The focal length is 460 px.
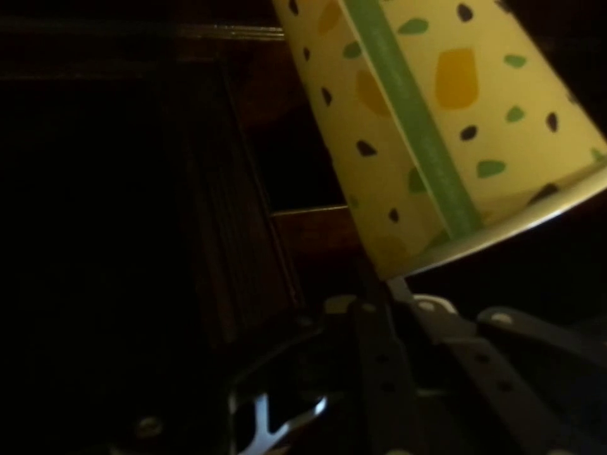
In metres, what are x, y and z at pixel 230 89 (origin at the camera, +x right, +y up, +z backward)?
(-0.050, 0.094, -0.313)

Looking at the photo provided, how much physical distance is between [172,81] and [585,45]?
369 millimetres

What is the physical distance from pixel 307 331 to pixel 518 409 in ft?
0.163

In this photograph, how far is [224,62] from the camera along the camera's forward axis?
12.58 inches

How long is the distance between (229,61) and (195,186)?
10.5 cm

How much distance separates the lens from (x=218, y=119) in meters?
0.298

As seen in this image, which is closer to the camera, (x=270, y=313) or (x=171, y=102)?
(x=270, y=313)

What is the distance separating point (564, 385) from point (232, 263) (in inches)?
6.72

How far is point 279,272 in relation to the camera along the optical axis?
0.812 ft

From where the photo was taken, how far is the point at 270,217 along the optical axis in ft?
0.864

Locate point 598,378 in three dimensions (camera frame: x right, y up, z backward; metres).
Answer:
(0.062, -0.032, -0.099)

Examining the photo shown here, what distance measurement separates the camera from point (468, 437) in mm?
83

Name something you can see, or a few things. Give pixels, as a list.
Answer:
- cup (446, 146)

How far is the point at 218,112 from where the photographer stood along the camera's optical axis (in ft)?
0.987

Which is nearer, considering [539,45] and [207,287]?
[207,287]

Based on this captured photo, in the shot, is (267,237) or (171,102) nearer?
(267,237)

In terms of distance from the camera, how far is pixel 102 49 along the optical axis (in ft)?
0.942

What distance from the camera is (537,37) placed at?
0.400 meters
